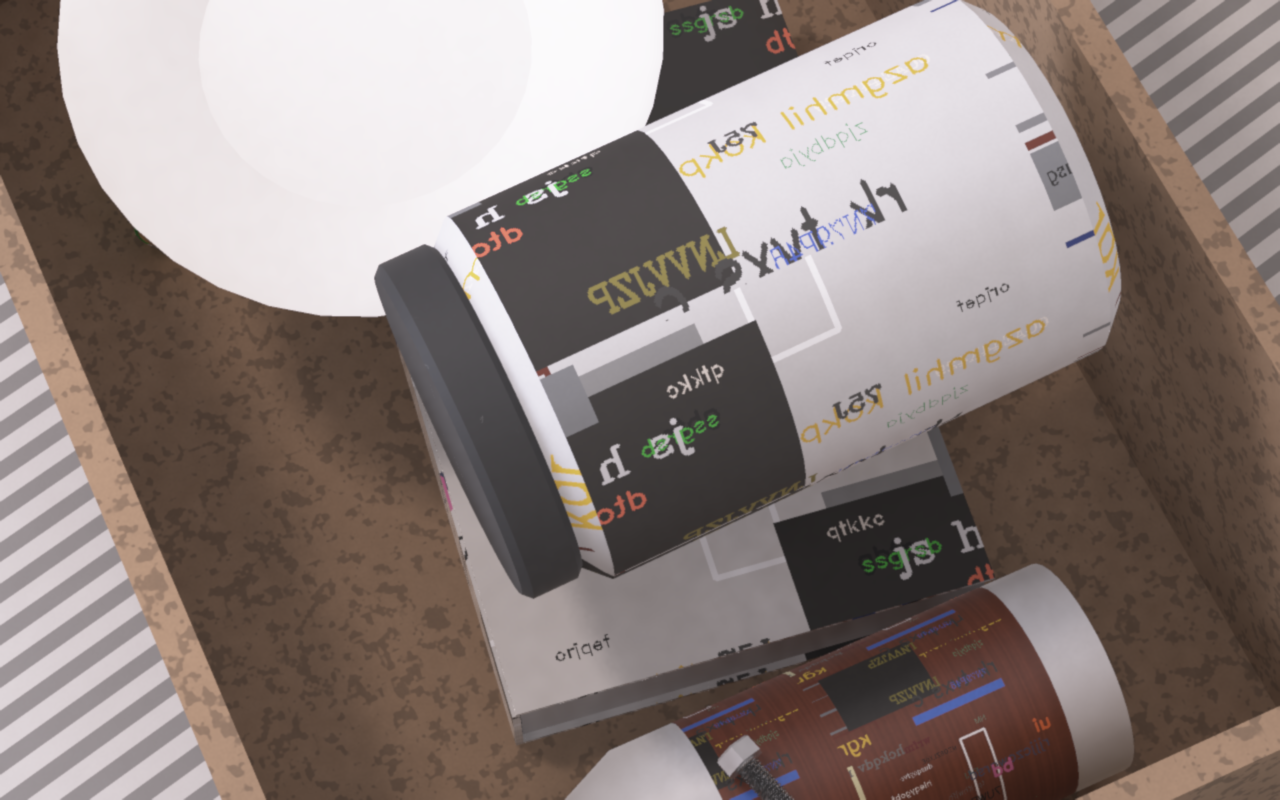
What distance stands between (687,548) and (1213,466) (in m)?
0.132

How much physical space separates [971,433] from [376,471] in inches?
6.19

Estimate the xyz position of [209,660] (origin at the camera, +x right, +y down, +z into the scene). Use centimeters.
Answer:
(-11.0, 6.7, 78.0)

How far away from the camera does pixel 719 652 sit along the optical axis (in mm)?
756

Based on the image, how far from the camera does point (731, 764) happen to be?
2.299 feet

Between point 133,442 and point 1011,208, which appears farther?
point 133,442

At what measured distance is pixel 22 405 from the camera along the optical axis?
81.5 cm

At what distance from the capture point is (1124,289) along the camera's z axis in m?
0.756

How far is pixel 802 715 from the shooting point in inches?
28.21

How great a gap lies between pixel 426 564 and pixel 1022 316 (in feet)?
0.650

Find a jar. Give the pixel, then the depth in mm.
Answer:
[755, 293], 646 mm

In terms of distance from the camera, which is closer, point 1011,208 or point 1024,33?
point 1011,208

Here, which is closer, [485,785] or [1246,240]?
[485,785]

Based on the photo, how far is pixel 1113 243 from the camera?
66.8cm

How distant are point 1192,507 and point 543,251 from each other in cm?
21.0

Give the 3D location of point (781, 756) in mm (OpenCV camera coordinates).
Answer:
(33, 83, 711)

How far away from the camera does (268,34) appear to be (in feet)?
2.508

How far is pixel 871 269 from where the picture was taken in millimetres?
649
